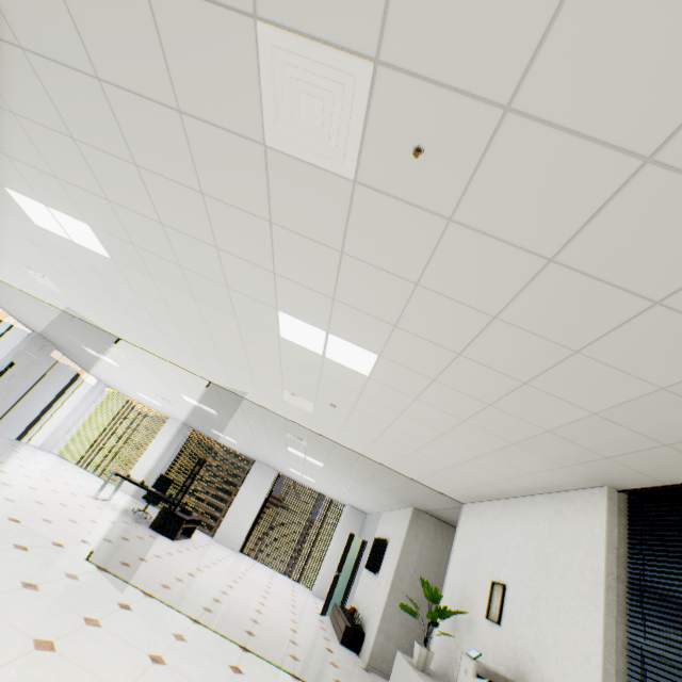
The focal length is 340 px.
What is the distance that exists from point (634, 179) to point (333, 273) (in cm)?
156

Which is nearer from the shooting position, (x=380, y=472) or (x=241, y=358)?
(x=241, y=358)

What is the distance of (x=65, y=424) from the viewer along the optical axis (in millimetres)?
12992

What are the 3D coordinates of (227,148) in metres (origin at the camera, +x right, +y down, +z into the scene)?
(-0.61, -1.04, 1.84)

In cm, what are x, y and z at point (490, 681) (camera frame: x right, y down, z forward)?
(125, 285, 285)

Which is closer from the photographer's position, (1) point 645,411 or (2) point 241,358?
(1) point 645,411

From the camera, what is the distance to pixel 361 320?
2.63 metres

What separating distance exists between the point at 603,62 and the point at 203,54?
152 cm

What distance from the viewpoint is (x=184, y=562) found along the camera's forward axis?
733 cm

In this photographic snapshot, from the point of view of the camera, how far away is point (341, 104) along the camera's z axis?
4.64ft

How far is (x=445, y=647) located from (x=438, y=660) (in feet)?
0.74

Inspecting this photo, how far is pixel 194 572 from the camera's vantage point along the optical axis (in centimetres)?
690

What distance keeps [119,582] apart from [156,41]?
5989 millimetres

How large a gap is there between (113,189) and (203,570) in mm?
7888

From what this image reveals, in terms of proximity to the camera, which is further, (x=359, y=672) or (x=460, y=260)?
(x=359, y=672)

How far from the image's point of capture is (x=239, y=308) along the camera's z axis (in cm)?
334

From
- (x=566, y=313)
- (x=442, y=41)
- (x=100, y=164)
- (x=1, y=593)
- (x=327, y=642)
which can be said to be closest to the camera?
(x=442, y=41)

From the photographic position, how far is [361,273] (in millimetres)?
2201

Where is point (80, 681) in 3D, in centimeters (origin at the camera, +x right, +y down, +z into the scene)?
(-195, 255, 256)

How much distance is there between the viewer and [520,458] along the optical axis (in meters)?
3.45

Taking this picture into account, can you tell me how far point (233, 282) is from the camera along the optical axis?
298 cm

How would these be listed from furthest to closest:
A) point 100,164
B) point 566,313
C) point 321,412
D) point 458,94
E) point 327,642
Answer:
point 327,642 → point 321,412 → point 100,164 → point 566,313 → point 458,94

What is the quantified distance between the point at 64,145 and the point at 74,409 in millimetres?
14290
